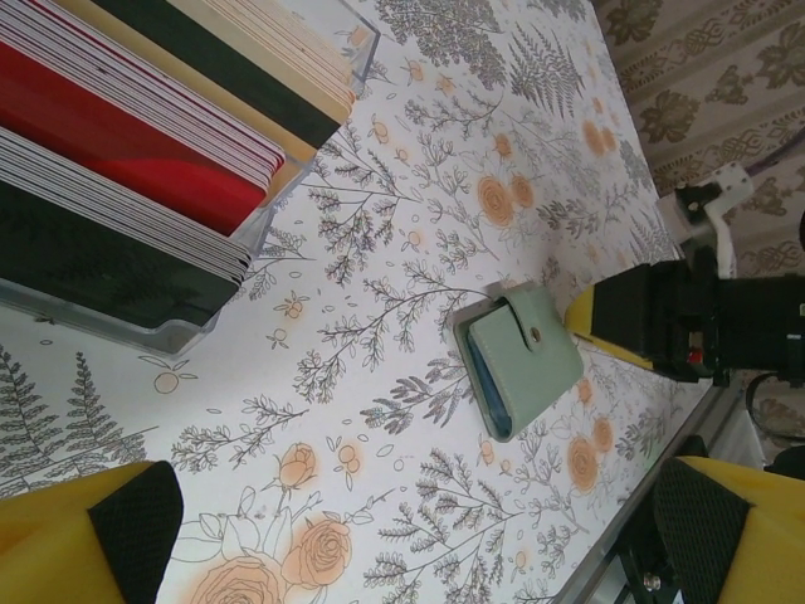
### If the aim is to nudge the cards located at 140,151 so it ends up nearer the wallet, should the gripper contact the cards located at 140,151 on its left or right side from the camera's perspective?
left

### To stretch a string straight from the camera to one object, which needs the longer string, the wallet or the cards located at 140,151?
the wallet

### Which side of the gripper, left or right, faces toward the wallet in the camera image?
right

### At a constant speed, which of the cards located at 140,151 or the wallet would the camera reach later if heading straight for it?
the wallet

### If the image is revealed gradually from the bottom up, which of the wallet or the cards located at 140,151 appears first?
the wallet

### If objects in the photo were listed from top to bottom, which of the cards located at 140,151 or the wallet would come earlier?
the cards

